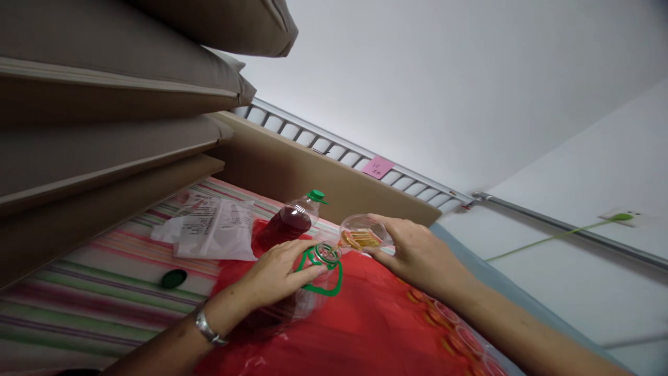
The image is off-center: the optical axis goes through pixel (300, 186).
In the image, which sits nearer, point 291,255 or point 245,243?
point 291,255

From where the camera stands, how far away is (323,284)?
245 mm

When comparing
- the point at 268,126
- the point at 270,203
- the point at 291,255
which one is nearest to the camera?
the point at 291,255

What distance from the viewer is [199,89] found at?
0.285 meters

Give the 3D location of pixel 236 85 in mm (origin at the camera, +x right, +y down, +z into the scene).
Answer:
(-155, -323, 394)

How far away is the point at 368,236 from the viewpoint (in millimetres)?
285

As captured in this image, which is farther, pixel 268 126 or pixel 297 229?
pixel 268 126

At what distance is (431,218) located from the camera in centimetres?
99.4

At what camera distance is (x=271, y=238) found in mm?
512

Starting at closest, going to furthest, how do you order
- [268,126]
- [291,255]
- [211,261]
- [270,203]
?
[291,255] < [211,261] < [270,203] < [268,126]

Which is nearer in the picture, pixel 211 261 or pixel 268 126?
pixel 211 261

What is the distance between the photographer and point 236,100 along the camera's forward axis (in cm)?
41.5

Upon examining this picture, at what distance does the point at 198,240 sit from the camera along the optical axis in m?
0.412

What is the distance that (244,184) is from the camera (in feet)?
2.808

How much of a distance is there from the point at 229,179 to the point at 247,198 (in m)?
0.219

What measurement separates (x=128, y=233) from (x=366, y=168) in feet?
3.383

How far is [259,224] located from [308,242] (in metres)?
0.397

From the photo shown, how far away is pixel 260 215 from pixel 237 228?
190 mm

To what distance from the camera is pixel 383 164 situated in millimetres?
943

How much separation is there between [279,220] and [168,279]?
27.9 centimetres

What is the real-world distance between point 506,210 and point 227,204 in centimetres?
160.8

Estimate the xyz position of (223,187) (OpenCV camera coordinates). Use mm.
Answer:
(-348, 8, 743)

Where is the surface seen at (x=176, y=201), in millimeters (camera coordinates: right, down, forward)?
(-403, 65, 532)
